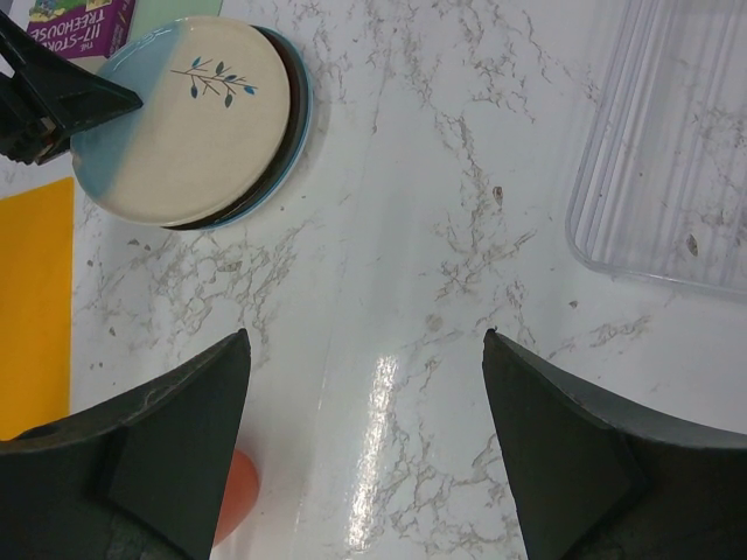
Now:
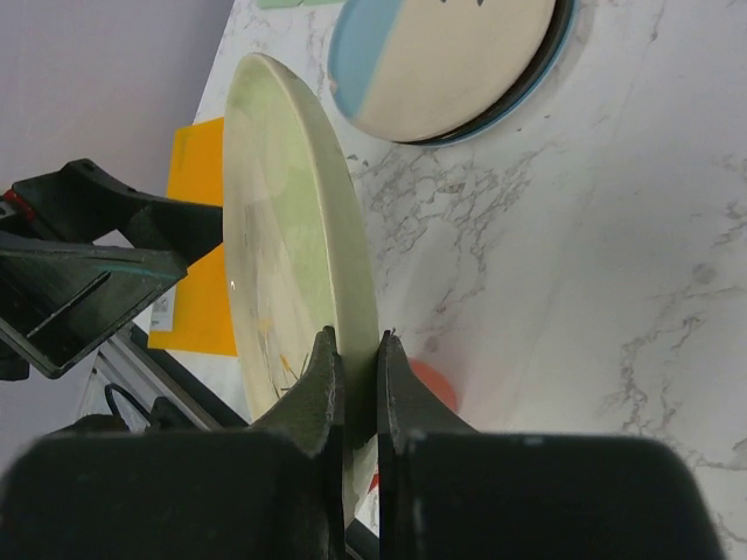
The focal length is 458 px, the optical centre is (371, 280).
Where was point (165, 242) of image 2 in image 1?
out of view
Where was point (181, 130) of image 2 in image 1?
out of view
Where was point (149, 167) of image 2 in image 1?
out of view
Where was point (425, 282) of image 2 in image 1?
hidden
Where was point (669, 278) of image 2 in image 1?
[411, 329]
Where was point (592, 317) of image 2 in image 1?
[359, 373]
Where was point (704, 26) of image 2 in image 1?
[406, 123]
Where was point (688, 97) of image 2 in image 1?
[404, 178]
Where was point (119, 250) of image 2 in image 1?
out of view
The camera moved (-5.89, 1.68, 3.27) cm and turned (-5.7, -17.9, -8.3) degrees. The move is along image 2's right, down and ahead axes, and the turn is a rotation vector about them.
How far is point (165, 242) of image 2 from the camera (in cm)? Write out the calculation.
Match in image 1: out of view, so can't triangulate
Estimated depth ≈ 31.2 cm
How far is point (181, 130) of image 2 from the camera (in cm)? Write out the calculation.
Match in image 1: out of view, so can't triangulate
Estimated depth ≈ 65.7 cm
